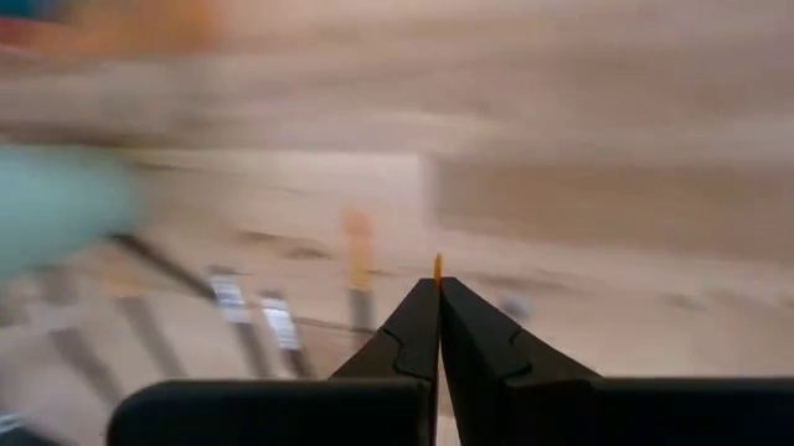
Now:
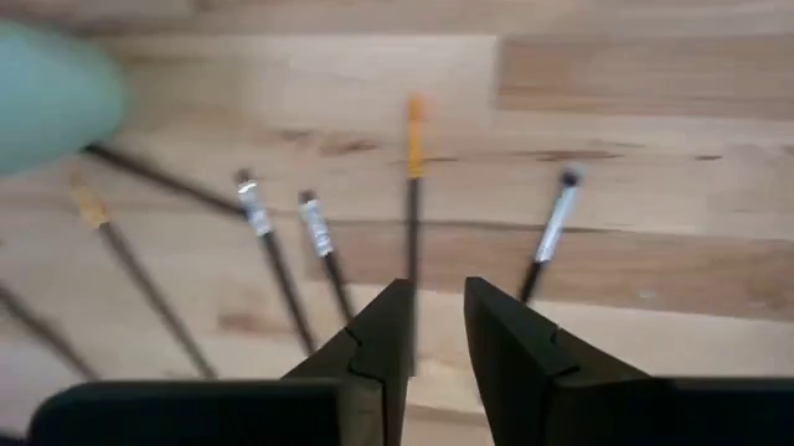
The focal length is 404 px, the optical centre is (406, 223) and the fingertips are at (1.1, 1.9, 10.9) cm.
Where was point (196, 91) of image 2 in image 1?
[185, 195]
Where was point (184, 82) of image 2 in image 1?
[175, 187]
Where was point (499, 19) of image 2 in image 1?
[428, 140]
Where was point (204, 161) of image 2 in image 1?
[195, 254]
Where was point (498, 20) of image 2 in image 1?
[427, 141]
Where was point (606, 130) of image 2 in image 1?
[534, 257]
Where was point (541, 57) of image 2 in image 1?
[472, 179]
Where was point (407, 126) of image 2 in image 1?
[351, 239]
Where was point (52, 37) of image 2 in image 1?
[76, 149]
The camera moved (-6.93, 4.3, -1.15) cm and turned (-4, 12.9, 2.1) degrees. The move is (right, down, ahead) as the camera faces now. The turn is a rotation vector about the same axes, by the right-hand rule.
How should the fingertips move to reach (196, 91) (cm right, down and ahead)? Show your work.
Match in image 1: (185, 195)
Lens distortion: small
Corrected for the turn = (185, 195) rotated by (4, -12.9, -2.1) degrees = (43, 170)
Disparity in x = 43 − 196 = -153 px
Pixels from centre = 43 − 406 = -363 px
Depth = (focal length × move right − pixels from centre × move ahead) / disparity = (404 × (-6.93) − (-363) × (-1.15)) / (-153) = (-2799.72 − 417.45) / (-153) = -3217.17 / (-153) = 21.0 cm
Right of the camera ≈ -11.0 cm
Down from the camera ≈ -7.0 cm
Offset = (right, down, depth) − fingertips = (-11.0, -7.0, 21.0) − (1.1, 1.9, 10.9) = (-12.1, -8.9, 10.1) cm
If I closed now, would that point be between the fingertips? no
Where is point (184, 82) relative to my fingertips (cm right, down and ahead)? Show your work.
Match in image 1: (175, 187)
Lens distortion: small
Corrected for the turn = (175, 187) rotated by (4, -12.9, -2.1) degrees = (29, 161)
Disparity in x = 29 − 184 = -155 px
Pixels from centre = 29 − 406 = -377 px
Depth = (focal length × move right − pixels from centre × move ahead) / disparity = (404 × (-6.93) − (-377) × (-1.15)) / (-155) = (-2799.72 − 433.55) / (-155) = -3233.27 / (-155) = 20.9 cm
Right of the camera ≈ -11.7 cm
Down from the camera ≈ -7.4 cm
Offset = (right, down, depth) − fingertips = (-11.7, -7.4, 20.9) − (1.1, 1.9, 10.9) = (-12.8, -9.3, 10.0) cm
If I closed now, would that point be between the fingertips? no
